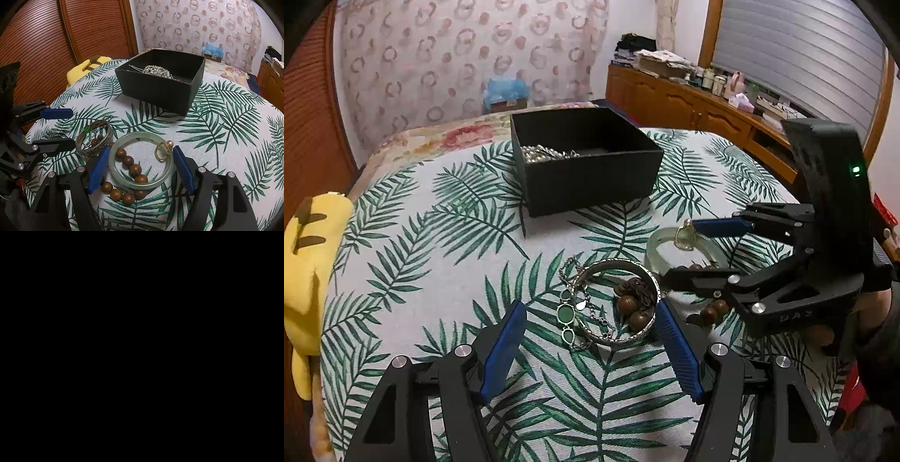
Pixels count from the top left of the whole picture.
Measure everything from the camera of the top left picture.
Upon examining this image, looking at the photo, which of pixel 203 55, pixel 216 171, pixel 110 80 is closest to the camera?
pixel 216 171

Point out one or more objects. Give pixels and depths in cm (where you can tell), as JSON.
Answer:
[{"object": "black open box", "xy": [159, 85], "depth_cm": 13.7}, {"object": "slatted wooden door", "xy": [53, 44]}, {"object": "pale jade bangle", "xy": [142, 159]}, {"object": "gold pearl ring", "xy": [163, 151]}, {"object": "pearl necklace", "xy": [156, 70]}, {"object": "silver bangle", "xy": [95, 140]}]

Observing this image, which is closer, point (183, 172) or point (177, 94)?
point (183, 172)

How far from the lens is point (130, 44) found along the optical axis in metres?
1.11

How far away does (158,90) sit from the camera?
0.477 ft

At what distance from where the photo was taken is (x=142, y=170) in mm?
116

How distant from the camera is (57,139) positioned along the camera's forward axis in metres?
0.09

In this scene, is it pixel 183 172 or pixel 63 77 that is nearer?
pixel 183 172

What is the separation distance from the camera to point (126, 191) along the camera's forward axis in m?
0.10

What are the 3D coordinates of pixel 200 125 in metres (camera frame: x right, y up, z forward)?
(0.084, -0.008, 0.140)

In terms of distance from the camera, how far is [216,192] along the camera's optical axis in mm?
80

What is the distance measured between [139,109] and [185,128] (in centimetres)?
7.9

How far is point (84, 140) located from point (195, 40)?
6.855 ft

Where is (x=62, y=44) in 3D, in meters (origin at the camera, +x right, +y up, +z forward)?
(-0.611, 0.582, 0.518)

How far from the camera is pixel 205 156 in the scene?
111 mm

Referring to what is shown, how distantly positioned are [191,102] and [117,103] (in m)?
0.13

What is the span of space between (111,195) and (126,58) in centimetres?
136.0

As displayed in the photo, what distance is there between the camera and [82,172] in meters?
0.07
